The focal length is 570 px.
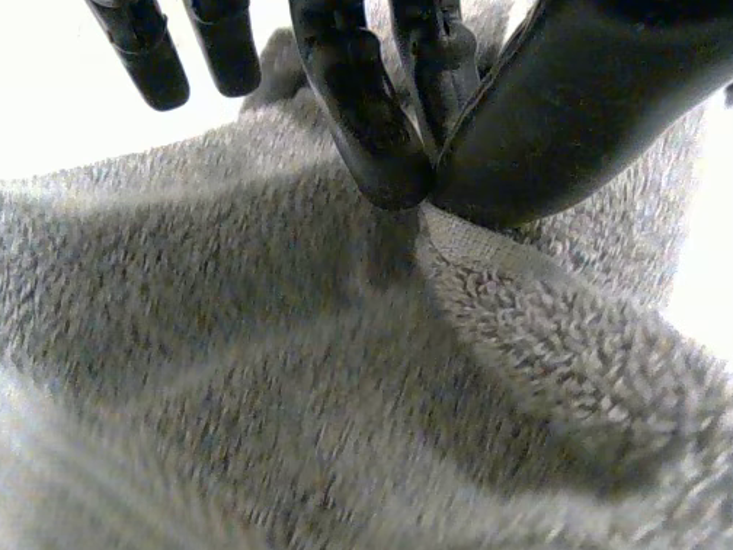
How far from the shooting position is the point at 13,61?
593 millimetres

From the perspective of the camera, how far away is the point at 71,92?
543mm

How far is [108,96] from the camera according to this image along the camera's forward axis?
53.4 cm

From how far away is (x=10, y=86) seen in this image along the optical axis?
22.46 inches

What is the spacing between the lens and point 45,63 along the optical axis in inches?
23.88
